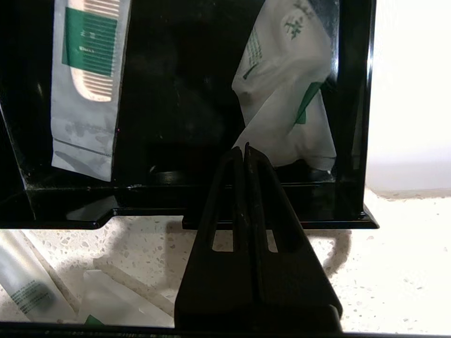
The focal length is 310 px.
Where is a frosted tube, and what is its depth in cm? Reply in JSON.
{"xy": [22, 277], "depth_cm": 21.7}
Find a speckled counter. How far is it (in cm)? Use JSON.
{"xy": [410, 263], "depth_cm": 18.0}
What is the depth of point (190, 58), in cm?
15.9
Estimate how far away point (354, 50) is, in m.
0.126
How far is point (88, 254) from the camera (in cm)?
22.0
